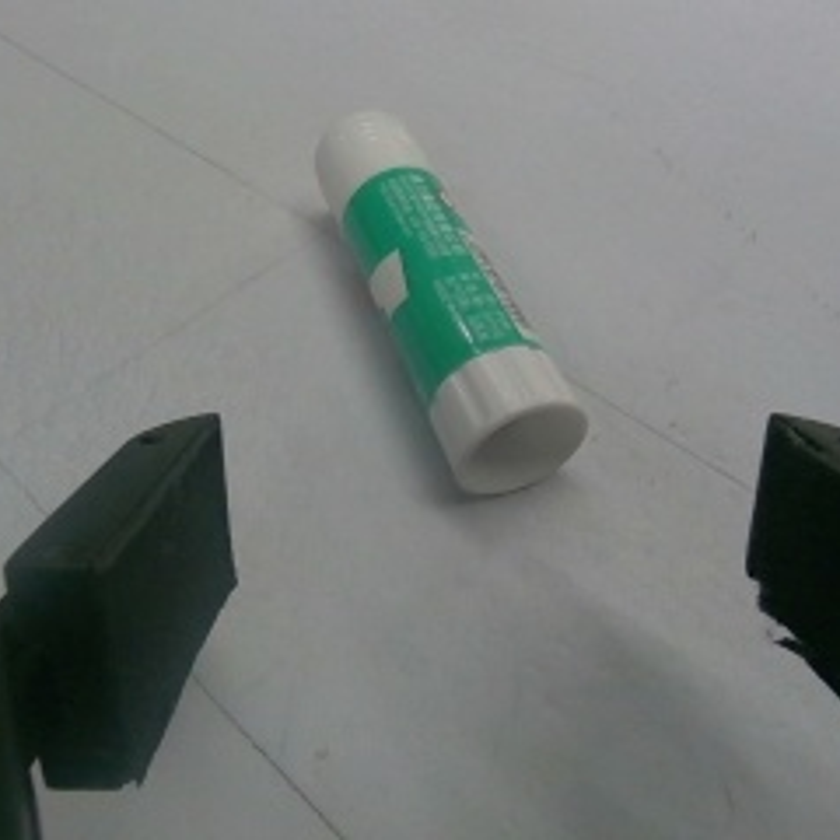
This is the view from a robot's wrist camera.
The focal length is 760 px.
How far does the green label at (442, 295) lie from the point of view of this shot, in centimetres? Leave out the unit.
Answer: 14.3
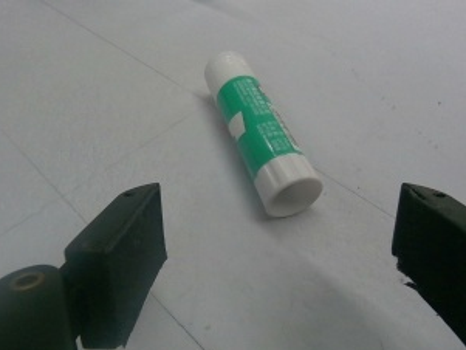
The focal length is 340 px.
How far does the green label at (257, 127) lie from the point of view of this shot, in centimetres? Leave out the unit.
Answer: 14.8
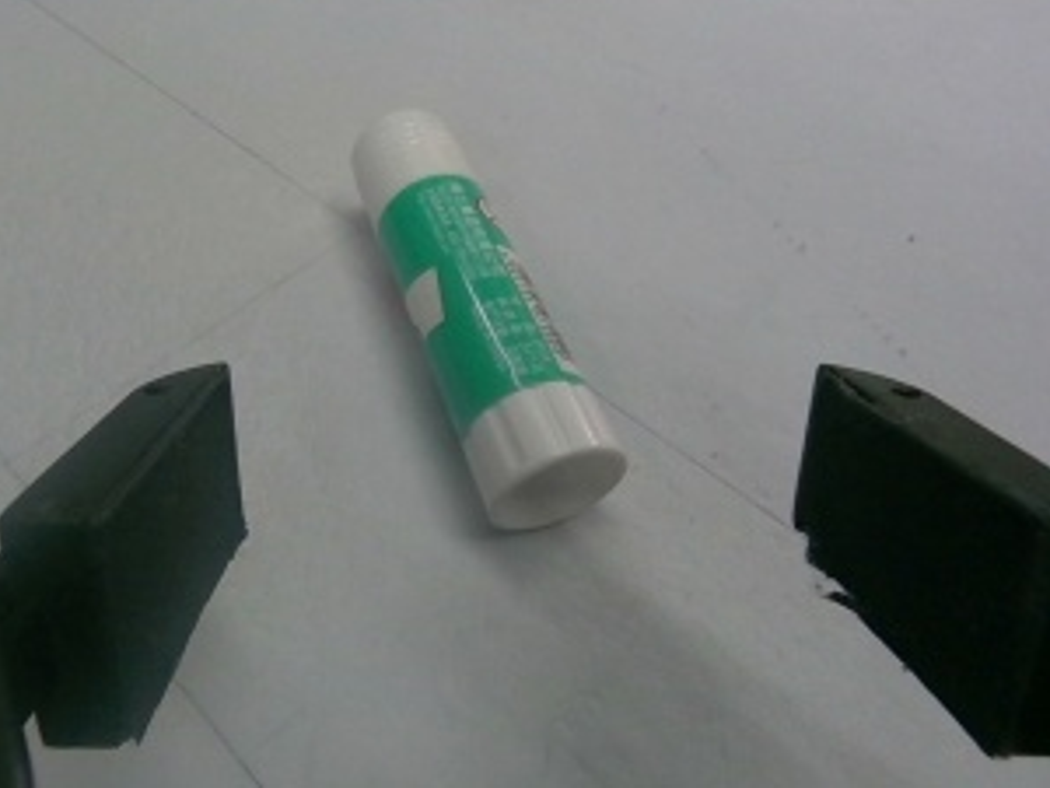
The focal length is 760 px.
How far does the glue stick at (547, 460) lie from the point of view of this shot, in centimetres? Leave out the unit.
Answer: 12.3
